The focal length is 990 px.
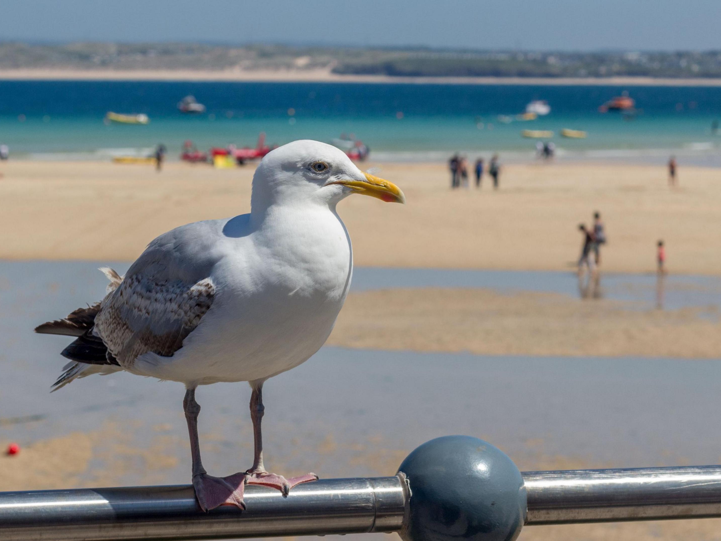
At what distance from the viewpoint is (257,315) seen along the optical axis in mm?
2588

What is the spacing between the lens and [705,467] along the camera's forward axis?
2.30 m

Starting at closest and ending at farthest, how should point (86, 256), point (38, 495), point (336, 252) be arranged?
point (38, 495), point (336, 252), point (86, 256)

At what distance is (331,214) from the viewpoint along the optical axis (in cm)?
267

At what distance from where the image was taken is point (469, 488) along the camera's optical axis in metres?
2.20

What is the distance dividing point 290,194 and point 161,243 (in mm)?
524

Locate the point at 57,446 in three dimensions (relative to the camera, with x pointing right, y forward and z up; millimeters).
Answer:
(-3283, 10740, -1906)

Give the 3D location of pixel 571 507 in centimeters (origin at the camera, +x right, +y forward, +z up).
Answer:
(49, 229, -55)

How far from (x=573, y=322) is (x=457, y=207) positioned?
16.4 meters

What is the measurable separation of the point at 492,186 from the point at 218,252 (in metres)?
38.9

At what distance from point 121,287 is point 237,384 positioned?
988 cm

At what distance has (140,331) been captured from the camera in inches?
115

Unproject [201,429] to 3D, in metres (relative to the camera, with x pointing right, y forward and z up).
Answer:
(-1.78, 11.06, -1.78)

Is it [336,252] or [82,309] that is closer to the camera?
[336,252]

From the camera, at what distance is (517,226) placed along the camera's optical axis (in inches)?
1158

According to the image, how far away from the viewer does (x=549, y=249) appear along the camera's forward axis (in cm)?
2578

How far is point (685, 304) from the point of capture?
18965 millimetres

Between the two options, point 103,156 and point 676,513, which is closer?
point 676,513

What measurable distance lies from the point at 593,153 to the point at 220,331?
67.2 metres

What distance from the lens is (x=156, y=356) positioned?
2873 mm

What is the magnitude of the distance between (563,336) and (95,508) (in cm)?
1447

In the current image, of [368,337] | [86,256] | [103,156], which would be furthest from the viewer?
[103,156]

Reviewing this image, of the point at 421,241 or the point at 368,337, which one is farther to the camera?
the point at 421,241
